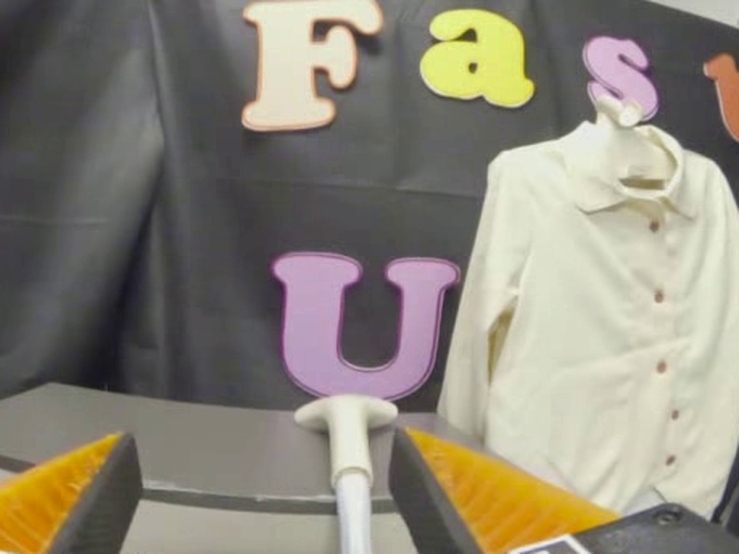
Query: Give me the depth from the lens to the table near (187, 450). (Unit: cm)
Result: 44.0
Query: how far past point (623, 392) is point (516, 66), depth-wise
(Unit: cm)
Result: 41.2
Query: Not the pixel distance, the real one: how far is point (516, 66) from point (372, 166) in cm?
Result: 40.7
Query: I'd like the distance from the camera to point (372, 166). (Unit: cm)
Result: 89.8
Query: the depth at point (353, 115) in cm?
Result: 90.4
